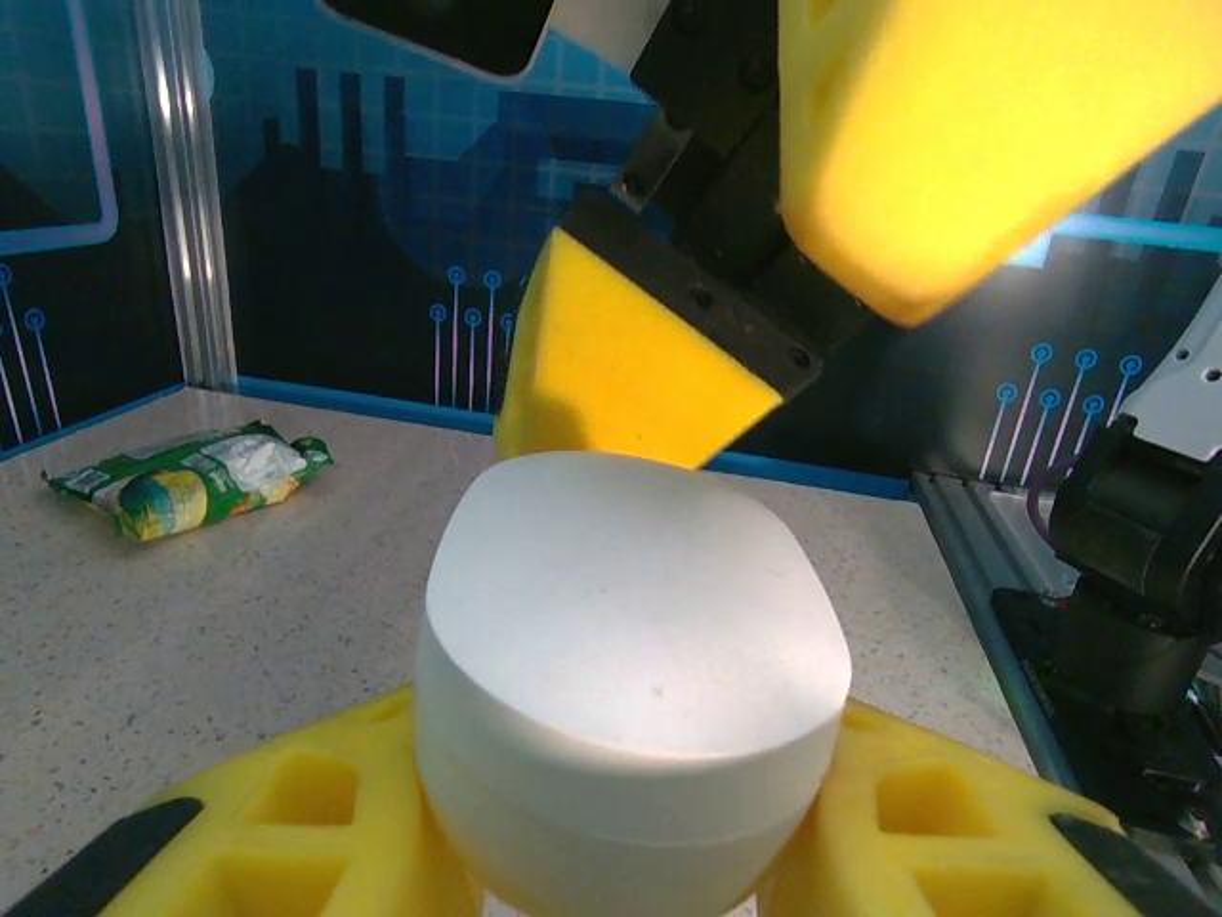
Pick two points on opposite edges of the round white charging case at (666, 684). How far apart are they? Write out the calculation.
Physical span ≈ 3.5 cm
Edges: (417, 684), (848, 684)
Span in pixels = 848 − 417 = 431 px
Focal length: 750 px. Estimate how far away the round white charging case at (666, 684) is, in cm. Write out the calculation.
Distance from the camera = focal length × physical span ÷ span in pixels = 750 × 3.5 ÷ 431 = 6.1 cm
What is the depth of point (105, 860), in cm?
5.3
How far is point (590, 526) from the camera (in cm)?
7.3
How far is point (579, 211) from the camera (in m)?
0.145
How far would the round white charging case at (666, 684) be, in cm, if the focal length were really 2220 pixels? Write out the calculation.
Distance from the camera = focal length × physical span ÷ span in pixels = 2220 × 3.5 ÷ 431 = 18.0 cm
